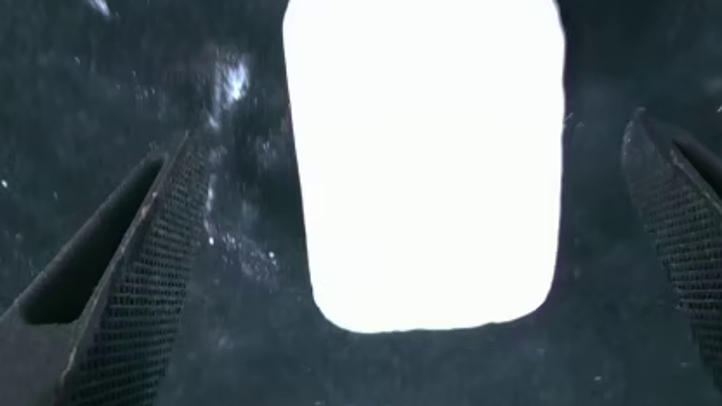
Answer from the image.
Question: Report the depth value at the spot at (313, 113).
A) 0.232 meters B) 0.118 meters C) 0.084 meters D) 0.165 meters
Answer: B

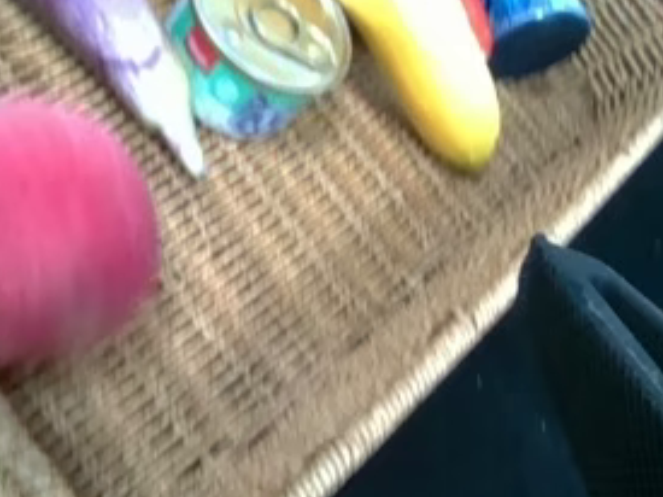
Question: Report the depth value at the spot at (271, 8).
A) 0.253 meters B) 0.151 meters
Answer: A

